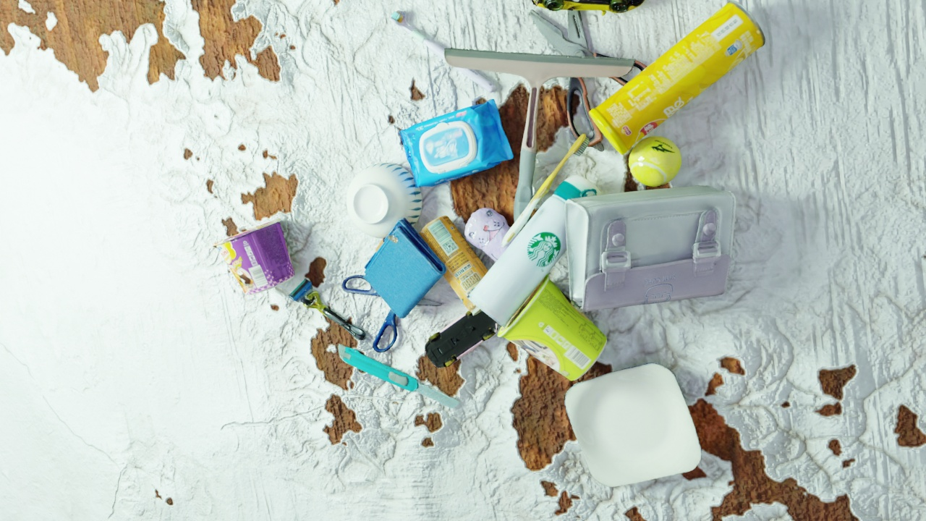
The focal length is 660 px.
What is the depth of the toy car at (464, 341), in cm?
100.7
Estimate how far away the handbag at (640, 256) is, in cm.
84.1
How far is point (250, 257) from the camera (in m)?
1.014
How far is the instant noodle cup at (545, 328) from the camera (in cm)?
92.8
